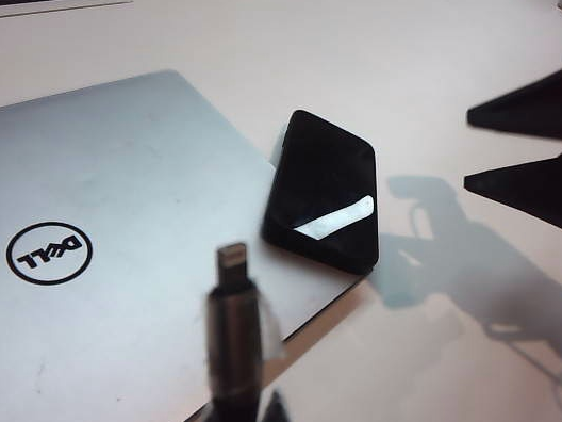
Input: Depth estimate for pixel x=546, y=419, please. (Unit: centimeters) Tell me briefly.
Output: Depth: 31 cm.
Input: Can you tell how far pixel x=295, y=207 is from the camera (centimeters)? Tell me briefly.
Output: About 32 cm.
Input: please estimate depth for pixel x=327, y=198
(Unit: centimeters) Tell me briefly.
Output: I'd say 34 cm.
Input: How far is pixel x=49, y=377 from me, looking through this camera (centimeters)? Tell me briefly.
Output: That's 22 cm.
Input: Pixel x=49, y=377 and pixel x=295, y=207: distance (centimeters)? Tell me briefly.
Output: ~17 cm
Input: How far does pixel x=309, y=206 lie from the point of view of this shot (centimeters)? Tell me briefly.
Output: Somewhere near 33 cm.
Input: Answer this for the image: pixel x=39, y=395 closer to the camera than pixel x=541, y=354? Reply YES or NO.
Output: YES.
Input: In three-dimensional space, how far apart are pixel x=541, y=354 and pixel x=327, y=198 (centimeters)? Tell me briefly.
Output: Somewhere around 19 cm.
